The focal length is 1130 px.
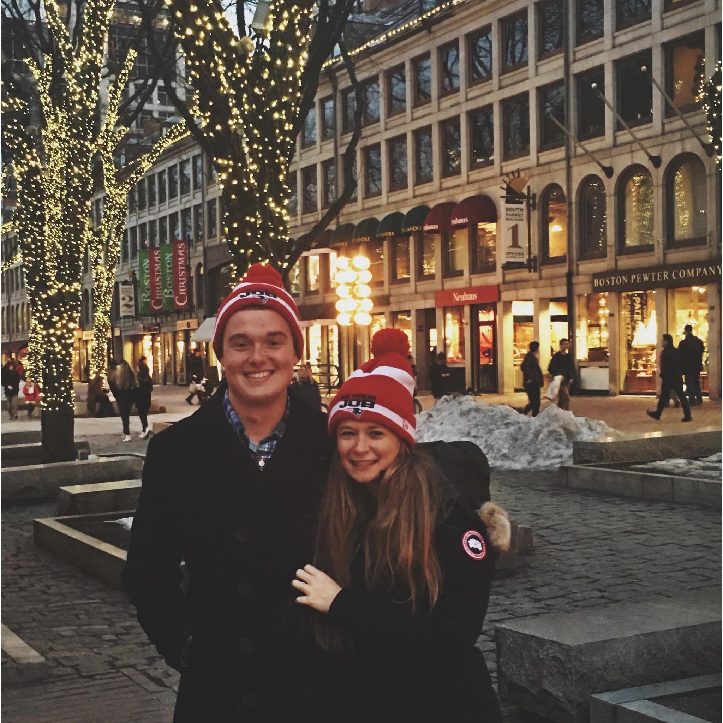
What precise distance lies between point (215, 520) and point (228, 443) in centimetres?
20

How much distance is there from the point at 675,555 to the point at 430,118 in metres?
37.1

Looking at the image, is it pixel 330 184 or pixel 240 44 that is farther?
pixel 330 184

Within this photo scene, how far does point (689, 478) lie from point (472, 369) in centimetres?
3018

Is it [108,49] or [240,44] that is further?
[108,49]

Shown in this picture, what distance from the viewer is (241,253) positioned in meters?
9.28

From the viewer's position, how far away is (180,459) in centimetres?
300

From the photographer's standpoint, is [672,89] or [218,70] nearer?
[218,70]

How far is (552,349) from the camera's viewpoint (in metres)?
38.5

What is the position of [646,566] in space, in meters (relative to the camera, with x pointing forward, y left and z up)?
(8.88, -2.23, -1.61)

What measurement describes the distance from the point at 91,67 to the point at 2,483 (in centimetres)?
625

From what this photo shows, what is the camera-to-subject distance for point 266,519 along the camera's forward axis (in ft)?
9.57

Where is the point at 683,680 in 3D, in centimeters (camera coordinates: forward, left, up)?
(467, -133, -132)

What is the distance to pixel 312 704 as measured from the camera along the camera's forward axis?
286cm

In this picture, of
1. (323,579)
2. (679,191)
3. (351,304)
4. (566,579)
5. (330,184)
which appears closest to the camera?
(323,579)

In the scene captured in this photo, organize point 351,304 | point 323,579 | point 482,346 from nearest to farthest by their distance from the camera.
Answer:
point 323,579
point 351,304
point 482,346

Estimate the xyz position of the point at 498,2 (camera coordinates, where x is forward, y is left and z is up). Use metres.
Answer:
(40.22, -4.88, 12.78)

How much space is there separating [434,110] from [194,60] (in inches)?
1427

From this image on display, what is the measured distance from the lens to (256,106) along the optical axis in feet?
30.5

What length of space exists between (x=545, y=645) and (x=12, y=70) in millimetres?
14377

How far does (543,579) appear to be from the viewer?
846cm

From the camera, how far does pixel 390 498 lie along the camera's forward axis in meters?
2.77

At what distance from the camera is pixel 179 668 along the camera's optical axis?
9.64ft
